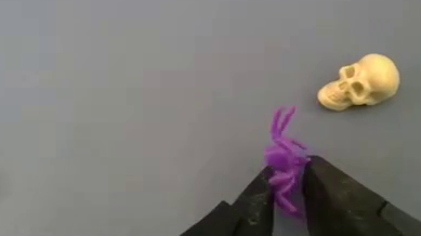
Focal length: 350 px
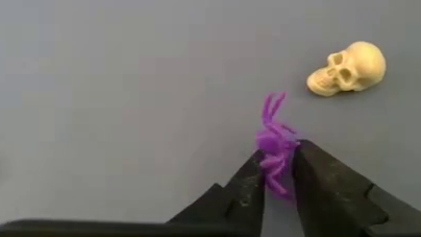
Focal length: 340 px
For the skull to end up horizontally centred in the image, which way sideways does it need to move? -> left
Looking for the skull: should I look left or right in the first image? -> right
